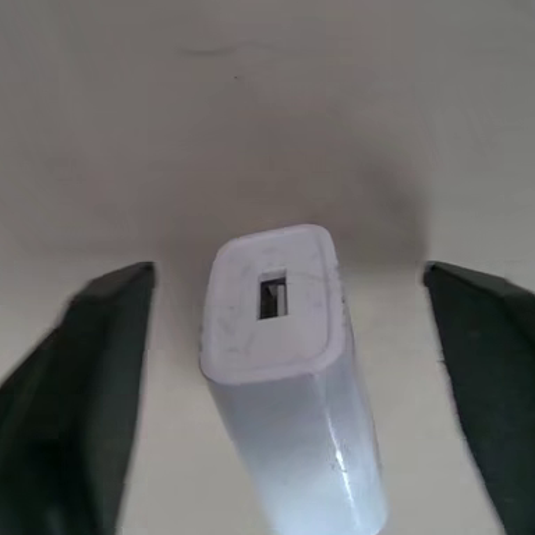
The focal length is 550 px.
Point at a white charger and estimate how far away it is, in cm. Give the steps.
Position in the image: (270, 323)
Opposite edges: (217, 408), (359, 378)
Apparent size = √((359 − 217)² + (408 − 378)²) = 145 px
Physical size ≈ 2.2 cm
Depth = focal length × physical size ÷ apparent size = 550 × 2.2 ÷ 145 = 8.3 cm
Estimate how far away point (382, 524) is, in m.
0.103
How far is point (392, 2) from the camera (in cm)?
7.9
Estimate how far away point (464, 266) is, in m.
0.103
